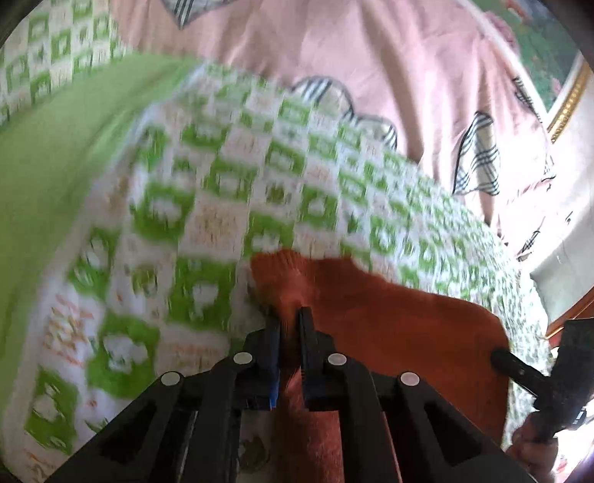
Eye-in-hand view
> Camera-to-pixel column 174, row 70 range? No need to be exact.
9 inches
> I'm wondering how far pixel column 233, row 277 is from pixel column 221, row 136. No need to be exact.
5 inches
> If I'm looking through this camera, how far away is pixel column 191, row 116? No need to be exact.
8 inches
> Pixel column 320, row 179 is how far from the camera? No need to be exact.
9 inches
